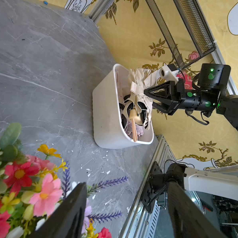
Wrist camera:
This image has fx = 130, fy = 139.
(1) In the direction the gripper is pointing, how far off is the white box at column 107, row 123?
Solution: approx. 26.0 cm
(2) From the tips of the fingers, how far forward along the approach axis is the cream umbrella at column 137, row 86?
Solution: approx. 31.6 cm
